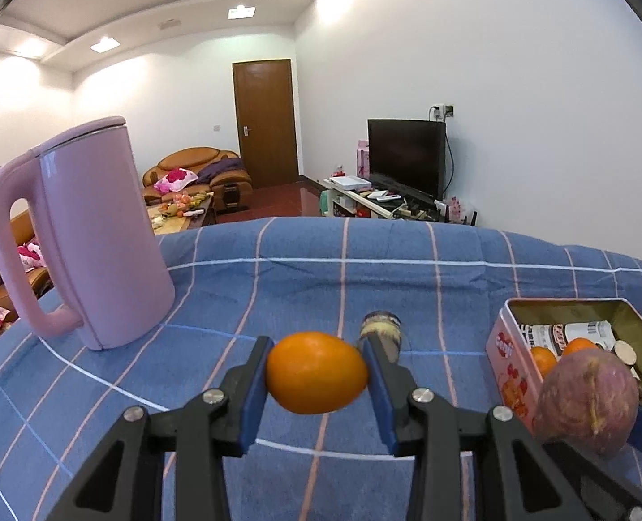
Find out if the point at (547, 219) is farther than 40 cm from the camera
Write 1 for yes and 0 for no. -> 1
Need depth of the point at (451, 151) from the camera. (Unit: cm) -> 138.8
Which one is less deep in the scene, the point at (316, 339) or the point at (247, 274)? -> point at (316, 339)
